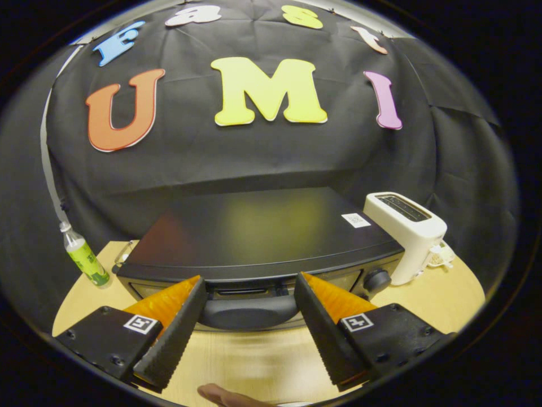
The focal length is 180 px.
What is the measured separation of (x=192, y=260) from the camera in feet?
0.550

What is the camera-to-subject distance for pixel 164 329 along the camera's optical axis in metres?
0.062

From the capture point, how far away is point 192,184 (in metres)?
0.526

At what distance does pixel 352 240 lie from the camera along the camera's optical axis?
199 millimetres

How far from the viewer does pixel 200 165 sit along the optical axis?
51.6 centimetres

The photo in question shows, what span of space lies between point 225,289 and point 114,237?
682 millimetres

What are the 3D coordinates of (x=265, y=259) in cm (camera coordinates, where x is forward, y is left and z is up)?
(17.3, 0.4, -6.3)

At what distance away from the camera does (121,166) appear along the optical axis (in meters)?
0.453

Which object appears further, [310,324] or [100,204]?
[100,204]

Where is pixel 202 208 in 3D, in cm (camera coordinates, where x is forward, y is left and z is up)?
(28.8, 11.2, -1.0)

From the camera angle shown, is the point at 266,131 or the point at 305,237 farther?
the point at 266,131

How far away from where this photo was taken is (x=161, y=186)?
1.663 feet

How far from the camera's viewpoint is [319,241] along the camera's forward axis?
0.200m

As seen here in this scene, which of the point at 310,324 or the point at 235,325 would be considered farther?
the point at 235,325

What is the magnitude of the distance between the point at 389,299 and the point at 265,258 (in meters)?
0.227

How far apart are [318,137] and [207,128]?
35.2 cm

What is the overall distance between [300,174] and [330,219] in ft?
1.183
